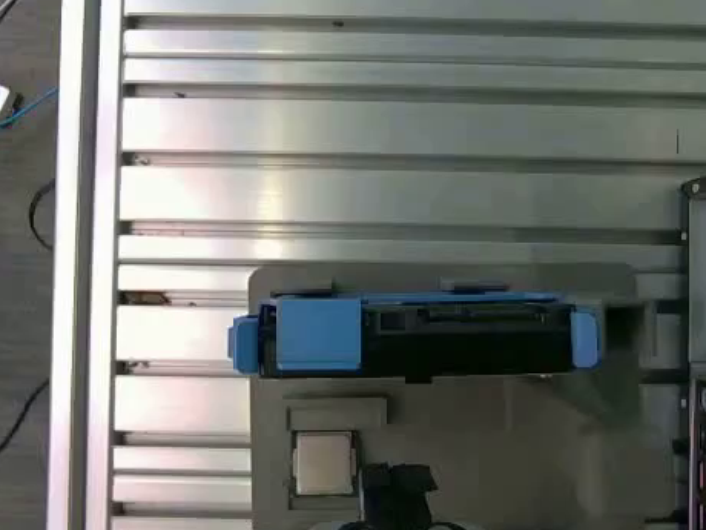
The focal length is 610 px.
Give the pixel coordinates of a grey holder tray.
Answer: (508, 435)
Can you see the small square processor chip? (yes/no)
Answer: Yes
